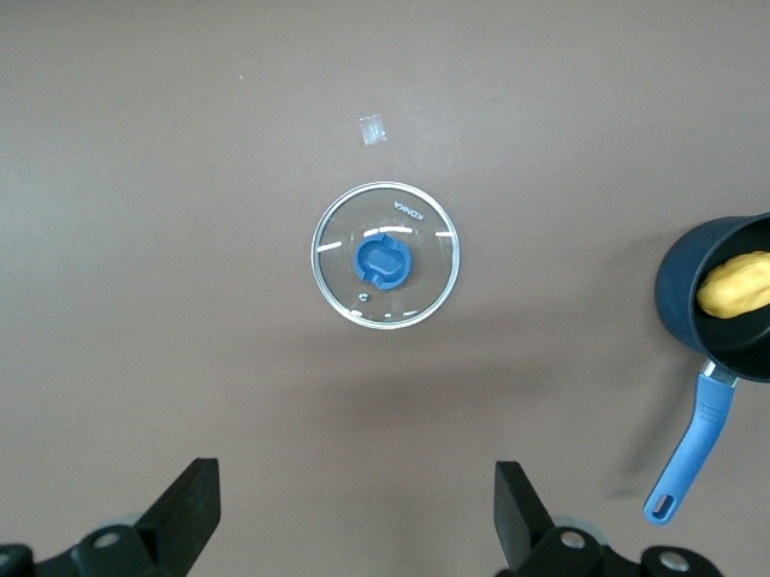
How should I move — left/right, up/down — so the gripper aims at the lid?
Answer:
right by 0.7 cm, up by 8.4 cm
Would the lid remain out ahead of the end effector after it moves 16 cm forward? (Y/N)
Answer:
Y
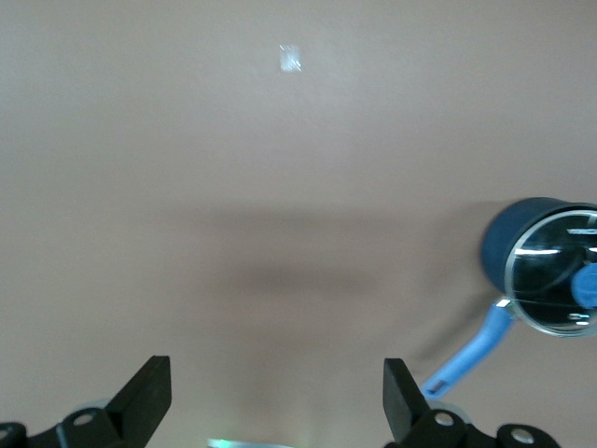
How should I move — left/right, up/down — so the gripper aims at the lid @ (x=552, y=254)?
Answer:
right by 33.1 cm, up by 0.3 cm
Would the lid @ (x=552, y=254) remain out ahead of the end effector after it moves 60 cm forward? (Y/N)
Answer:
N
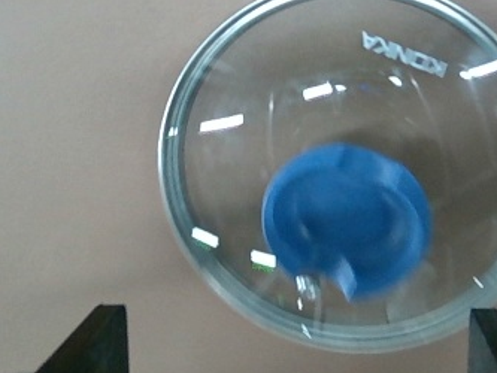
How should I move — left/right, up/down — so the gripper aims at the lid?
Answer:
right by 1.9 cm, up by 3.1 cm
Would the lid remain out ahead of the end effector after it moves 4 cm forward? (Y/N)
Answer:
Y
